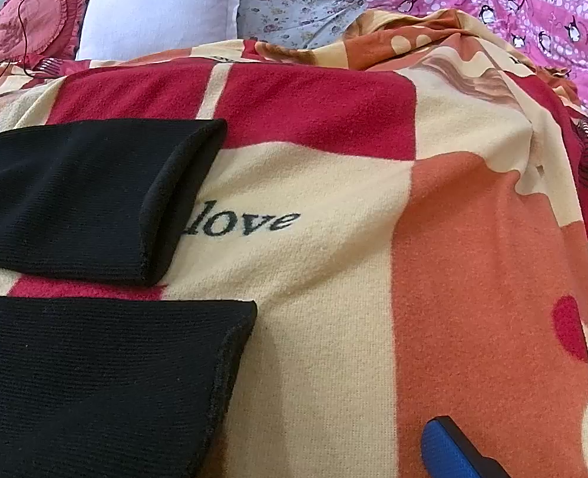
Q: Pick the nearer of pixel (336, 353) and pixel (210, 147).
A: The nearer one is pixel (336, 353).
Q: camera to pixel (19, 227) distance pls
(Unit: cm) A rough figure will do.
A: 15 centimeters from the camera.
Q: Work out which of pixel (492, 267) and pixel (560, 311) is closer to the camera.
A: That's pixel (560, 311).
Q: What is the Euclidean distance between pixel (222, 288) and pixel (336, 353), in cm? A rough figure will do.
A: Somewhere around 5 centimeters.
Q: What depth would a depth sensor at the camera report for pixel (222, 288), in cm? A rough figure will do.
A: Around 14 centimeters.
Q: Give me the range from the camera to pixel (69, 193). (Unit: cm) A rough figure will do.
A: Estimated at 16 centimeters.
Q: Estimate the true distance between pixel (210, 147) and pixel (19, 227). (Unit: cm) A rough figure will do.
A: Around 11 centimeters.
